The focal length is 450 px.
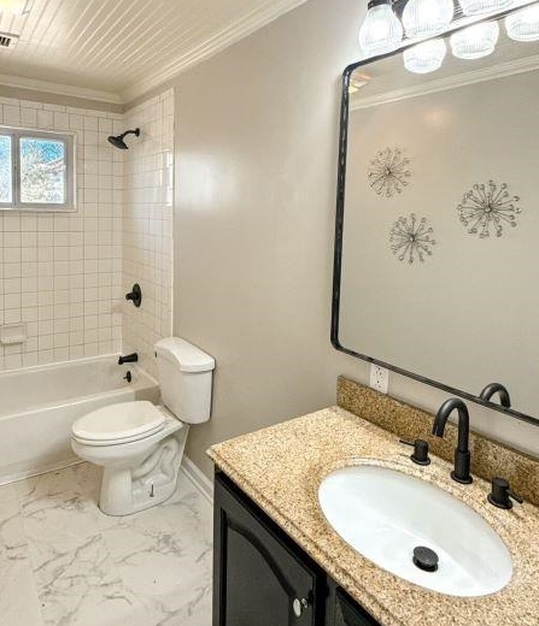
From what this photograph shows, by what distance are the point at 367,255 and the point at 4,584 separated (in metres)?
1.94

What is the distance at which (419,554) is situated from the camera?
107 centimetres

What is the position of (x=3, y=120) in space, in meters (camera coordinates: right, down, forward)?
(-1.76, -1.27, 2.79)

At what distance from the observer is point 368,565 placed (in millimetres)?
877

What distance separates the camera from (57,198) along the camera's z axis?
311 centimetres

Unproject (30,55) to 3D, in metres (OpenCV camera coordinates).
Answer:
(-1.35, -1.45, 2.40)

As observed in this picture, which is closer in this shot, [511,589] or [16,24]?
[511,589]

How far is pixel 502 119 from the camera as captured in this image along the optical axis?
1146 millimetres

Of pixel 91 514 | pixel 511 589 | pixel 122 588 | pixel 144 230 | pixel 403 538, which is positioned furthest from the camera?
pixel 144 230

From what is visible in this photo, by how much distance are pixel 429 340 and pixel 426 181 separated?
0.45m

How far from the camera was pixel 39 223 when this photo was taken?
3034 mm

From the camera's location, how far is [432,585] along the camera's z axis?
3.36 ft

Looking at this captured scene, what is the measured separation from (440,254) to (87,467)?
2371 mm

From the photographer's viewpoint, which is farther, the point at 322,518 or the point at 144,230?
the point at 144,230

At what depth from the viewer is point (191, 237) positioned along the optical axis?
244 cm

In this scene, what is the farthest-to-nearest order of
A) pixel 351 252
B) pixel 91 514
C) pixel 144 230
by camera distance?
pixel 144 230 > pixel 91 514 > pixel 351 252

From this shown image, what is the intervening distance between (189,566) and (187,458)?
28.0 inches

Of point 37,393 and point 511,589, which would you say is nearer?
point 511,589

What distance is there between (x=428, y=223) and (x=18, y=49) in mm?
2377

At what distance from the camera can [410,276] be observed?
1390 millimetres

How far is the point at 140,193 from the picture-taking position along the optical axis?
3025 mm

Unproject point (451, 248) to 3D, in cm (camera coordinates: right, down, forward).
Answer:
(49, -18, 128)

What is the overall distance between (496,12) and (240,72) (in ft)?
3.78
